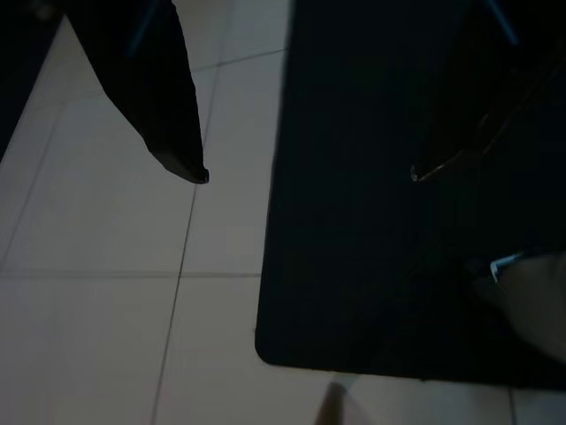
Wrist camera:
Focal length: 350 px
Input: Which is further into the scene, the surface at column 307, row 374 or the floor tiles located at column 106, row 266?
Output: floor tiles located at column 106, row 266
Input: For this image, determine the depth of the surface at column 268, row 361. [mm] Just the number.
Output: 596
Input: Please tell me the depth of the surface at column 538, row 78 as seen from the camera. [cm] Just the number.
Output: 6
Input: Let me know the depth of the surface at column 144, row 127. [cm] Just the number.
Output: 8
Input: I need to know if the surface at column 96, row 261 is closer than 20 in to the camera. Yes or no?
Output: No.
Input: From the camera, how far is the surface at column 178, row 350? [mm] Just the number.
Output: 672
